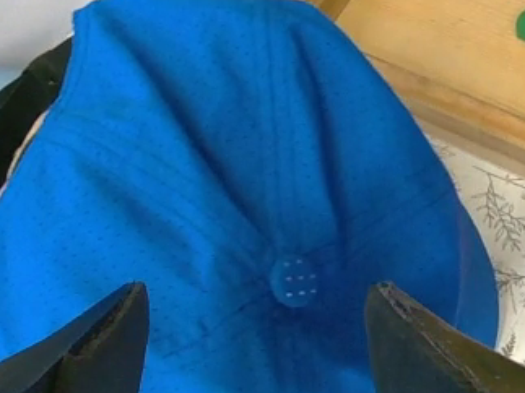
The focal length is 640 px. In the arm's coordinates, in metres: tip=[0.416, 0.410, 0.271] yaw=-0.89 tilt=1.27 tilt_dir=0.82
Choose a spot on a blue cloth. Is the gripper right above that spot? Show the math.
Blue cloth: pixel (223, 156)
Spot straight below the gripper: (313, 330)
Offset right in the image ≈ -0.023 m
Offset up in the image ≈ 0.053 m
Image right, in the arm's axes = (cos(yaw), sin(yaw)) = (cos(-0.89), sin(-0.89)) = (0.629, -0.777)
Image up, in the arm's axes = (-sin(yaw), cos(yaw)) = (0.777, 0.629)
Move = offset right × image right + offset up × image up = -0.023 × (0.629, -0.777) + 0.053 × (0.777, 0.629) = (0.027, 0.051) m
Target = tip + move = (0.416, 0.410) + (0.027, 0.051) = (0.443, 0.461) m
Distance to move = √(0.027² + 0.051²) = 0.058 m
Lined up (within 0.02 m)? 0.058 ≥ 0.02, so no
